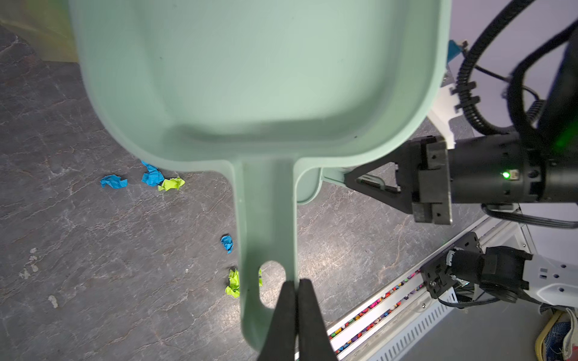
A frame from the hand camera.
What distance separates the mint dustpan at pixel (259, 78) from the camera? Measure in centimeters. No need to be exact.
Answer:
10 centimeters
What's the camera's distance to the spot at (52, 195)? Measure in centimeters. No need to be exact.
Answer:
28 centimeters
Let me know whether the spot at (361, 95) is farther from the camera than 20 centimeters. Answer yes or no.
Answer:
no
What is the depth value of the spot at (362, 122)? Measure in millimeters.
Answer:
101 millimeters
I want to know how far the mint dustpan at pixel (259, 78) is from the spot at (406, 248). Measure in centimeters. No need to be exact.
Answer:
49 centimeters
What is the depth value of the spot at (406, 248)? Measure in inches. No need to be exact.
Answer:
18 inches
